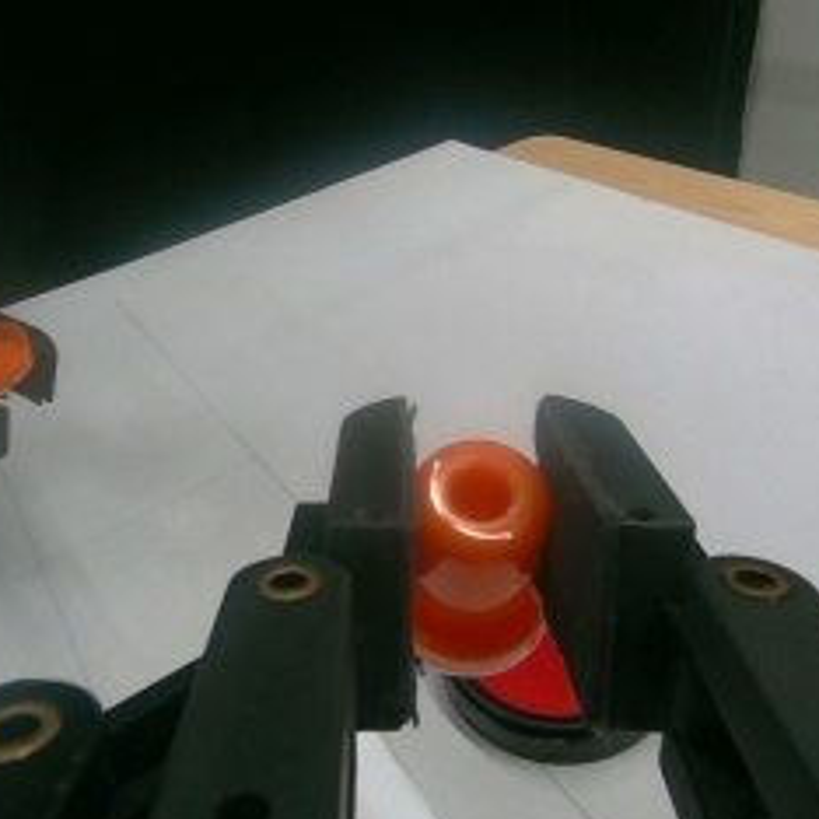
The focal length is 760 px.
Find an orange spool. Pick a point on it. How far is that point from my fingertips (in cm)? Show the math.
Where the fingertips would meet: pixel (468, 463), depth ≈ 11.2 cm
Orange spool: pixel (484, 498), depth ≈ 9.5 cm
Forward = object depth - fingertip depth = 9.5 - 11.2 = -1.7 cm
Right of the fingertips ≈ 0.1 cm
Down from the fingertips ≈ 0.3 cm
Straight-line distance = √(forward² + right² + down²) = √((-1.7)² + 0.1² + 0.3²) = 1.7 cm
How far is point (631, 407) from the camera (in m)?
0.312
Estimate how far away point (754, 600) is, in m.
0.067
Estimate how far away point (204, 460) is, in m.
0.324
